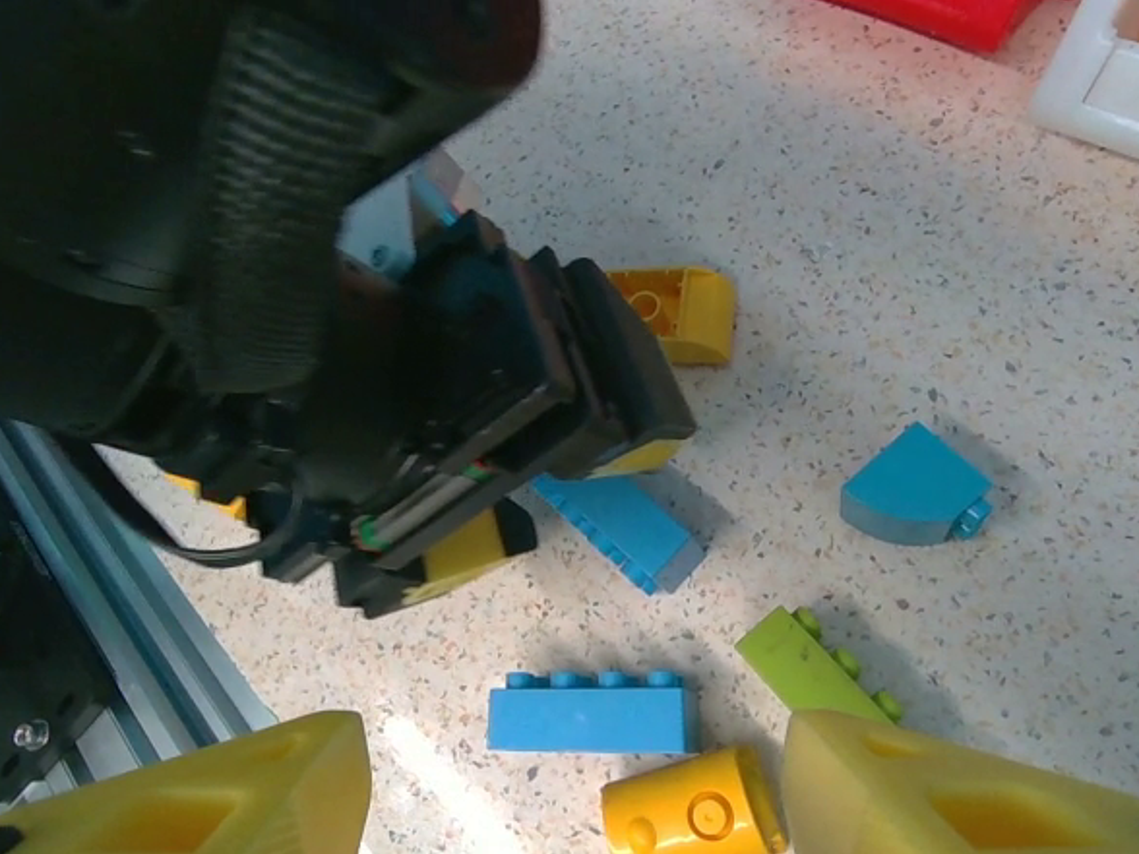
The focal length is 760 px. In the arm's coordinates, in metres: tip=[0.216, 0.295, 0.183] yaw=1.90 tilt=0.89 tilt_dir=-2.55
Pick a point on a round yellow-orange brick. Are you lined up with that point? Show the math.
Round yellow-orange brick: at (692, 822)
Going straight down, the gripper lands at: (726, 764)
Gap right in the picture ≈ -0.011 m
Gap up in the picture ≈ -0.015 m
Picture right, in the arm's axes = (cos(yaw), sin(yaw)) = (cos(1.90), sin(1.90)) = (-0.323, 0.946)
Picture up, in the arm's axes = (-sin(yaw), cos(yaw)) = (-0.946, -0.323)
Move = gap right × picture right + gap up × picture up = -0.011 × (-0.323, 0.946) + (-0.015) × (-0.946, -0.323) = (0.018, -0.006) m
Target = tip + move = (0.216, 0.295) + (0.018, -0.006) = (0.234, 0.289) m
Length of the move = √(0.018² + (-0.006)²) = 0.019 m
Lined up (within 0.02 m)? 0.019 < 0.02, so yes
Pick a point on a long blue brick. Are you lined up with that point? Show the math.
Long blue brick: at (587, 709)
Going straight down, the gripper lands at: (726, 764)
Gap right in the picture ≈ -0.040 m
Gap up in the picture ≈ 0.017 m
Picture right, in the arm's axes = (cos(yaw), sin(yaw)) = (cos(1.90), sin(1.90)) = (-0.323, 0.946)
Picture up, in the arm's axes = (-sin(yaw), cos(yaw)) = (-0.946, -0.323)
Move = gap right × picture right + gap up × picture up = -0.040 × (-0.323, 0.946) + 0.017 × (-0.946, -0.323) = (-0.003, -0.043) m
Target = tip + move = (0.216, 0.295) + (-0.003, -0.043) = (0.213, 0.252) m
Length of the move = √((-0.003)² + (-0.043)²) = 0.043 m
Lined up (within 0.02 m)? 0.043 ≥ 0.02, so no
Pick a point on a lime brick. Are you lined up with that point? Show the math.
Lime brick: at (812, 665)
Going straight down, the gripper lands at: (726, 764)
Gap right in the picture ≈ 0.028 m
Gap up in the picture ≈ 0.026 m
Picture right, in the arm's axes = (cos(yaw), sin(yaw)) = (cos(1.90), sin(1.90)) = (-0.323, 0.946)
Picture up, in the arm's axes = (-sin(yaw), cos(yaw)) = (-0.946, -0.323)
Move = gap right × picture right + gap up × picture up = 0.028 × (-0.323, 0.946) + 0.026 × (-0.946, -0.323) = (-0.034, 0.018) m
Target = tip + move = (0.216, 0.295) + (-0.034, 0.018) = (0.182, 0.313) m
Length of the move = √((-0.034)² + 0.018²) = 0.038 m
Lined up (within 0.02 m)? 0.038 ≥ 0.02, so no
